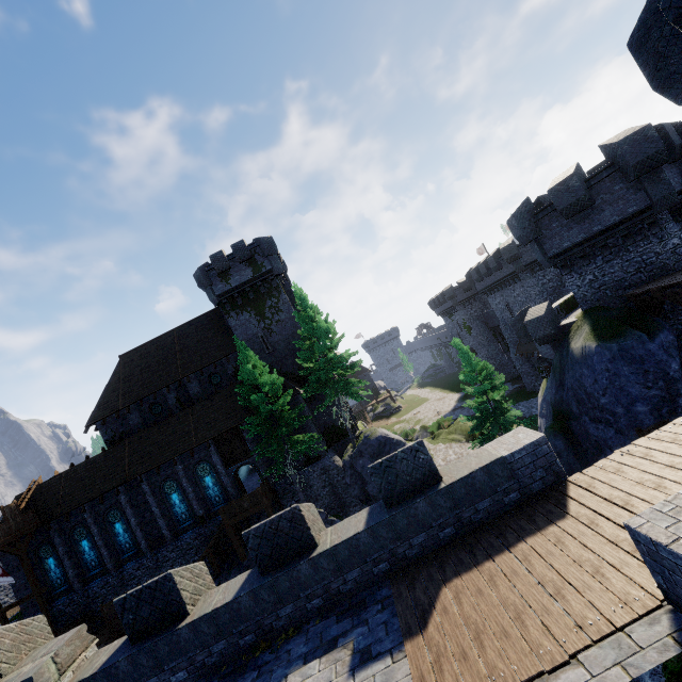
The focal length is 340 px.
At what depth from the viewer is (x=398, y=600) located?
20.0ft

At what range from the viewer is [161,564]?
87.5ft

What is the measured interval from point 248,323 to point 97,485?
17.9m

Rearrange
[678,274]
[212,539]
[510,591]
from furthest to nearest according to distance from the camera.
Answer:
1. [212,539]
2. [678,274]
3. [510,591]

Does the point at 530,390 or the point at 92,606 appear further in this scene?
the point at 530,390

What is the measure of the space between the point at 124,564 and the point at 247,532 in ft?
94.5

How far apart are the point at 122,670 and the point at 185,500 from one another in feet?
76.6

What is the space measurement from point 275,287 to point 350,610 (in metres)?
28.2

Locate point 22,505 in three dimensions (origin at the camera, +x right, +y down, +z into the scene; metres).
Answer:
(-25.58, 13.24, 27.42)

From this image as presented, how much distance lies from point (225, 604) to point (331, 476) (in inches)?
824

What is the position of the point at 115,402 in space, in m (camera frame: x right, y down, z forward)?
(-20.64, 5.61, 31.23)

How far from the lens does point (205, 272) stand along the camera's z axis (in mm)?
31344

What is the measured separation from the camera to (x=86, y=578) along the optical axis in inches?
1065

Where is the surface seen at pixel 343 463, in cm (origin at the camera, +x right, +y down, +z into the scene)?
(21, 952, 2661)

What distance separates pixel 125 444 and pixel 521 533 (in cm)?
3219

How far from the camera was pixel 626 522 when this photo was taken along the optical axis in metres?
4.05

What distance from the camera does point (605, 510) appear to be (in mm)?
5723

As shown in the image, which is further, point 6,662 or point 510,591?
point 6,662

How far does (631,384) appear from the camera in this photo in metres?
15.0

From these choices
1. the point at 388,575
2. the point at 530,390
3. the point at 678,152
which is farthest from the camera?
the point at 530,390

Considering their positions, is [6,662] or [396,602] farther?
[6,662]

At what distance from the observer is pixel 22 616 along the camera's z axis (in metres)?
28.1

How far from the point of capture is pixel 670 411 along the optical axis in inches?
558
